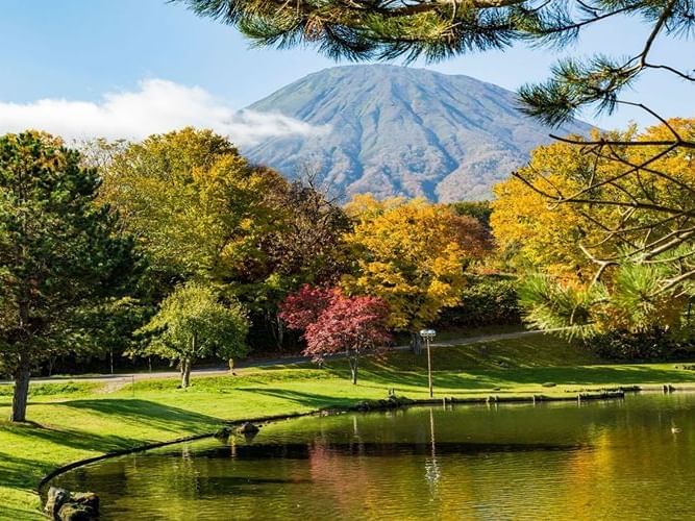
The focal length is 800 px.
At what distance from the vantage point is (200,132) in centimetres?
5634

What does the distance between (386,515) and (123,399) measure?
64.9 feet

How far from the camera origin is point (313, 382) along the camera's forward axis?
41.8 metres

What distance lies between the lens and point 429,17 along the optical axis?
24.7 feet

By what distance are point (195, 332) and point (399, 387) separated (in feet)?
37.3

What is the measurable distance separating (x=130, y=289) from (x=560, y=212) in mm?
24857

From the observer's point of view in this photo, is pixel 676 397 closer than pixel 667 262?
No

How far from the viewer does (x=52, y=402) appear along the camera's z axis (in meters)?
30.9

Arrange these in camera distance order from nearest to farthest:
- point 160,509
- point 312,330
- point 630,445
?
point 160,509 < point 630,445 < point 312,330

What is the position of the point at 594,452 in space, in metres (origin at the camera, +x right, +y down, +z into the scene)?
(6.82, 5.31, 22.08)

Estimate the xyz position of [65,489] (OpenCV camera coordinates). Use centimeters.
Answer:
(-668, 541, 1889)

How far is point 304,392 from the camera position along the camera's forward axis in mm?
38531

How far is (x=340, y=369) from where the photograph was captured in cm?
4581

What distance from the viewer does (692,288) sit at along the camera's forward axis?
5.64 m

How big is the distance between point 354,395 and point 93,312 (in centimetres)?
1572

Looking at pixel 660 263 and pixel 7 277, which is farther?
pixel 7 277

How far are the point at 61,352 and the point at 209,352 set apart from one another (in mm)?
11371

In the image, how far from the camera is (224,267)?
4812 centimetres

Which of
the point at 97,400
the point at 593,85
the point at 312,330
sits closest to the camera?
the point at 593,85

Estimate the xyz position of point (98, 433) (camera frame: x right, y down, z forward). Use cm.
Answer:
(-833, 581, 2673)

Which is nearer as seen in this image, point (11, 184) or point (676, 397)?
point (11, 184)

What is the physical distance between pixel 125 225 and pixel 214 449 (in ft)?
91.0

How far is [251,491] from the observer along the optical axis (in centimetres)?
1870
